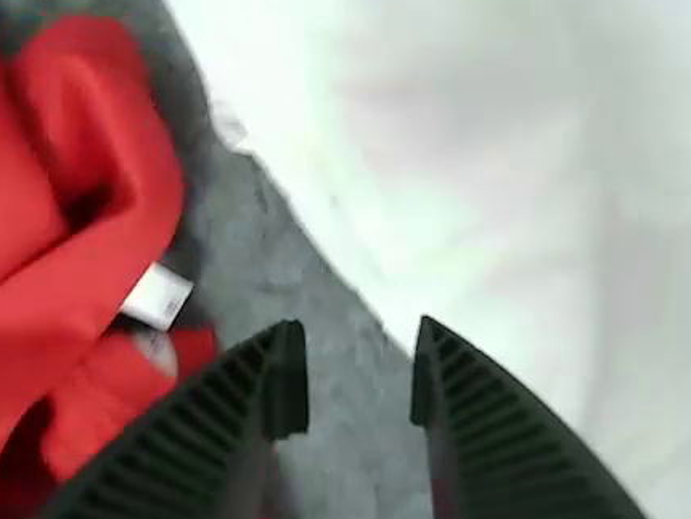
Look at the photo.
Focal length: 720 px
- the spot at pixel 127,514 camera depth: 86mm
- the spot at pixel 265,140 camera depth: 210mm
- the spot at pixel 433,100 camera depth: 206mm
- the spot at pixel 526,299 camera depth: 218mm
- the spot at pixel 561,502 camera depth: 86mm
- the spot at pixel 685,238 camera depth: 211mm
